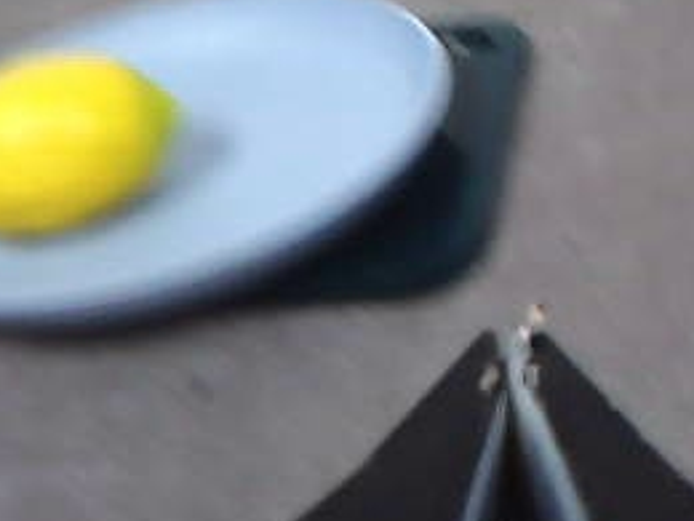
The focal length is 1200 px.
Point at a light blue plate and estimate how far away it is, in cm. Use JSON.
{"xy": [310, 92], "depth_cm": 44.8}
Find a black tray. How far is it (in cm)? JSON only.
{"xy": [423, 239], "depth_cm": 37.4}
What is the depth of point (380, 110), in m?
0.422
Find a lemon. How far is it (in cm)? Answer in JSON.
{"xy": [38, 145], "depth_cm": 37.3}
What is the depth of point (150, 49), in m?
0.483
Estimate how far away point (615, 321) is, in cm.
33.9
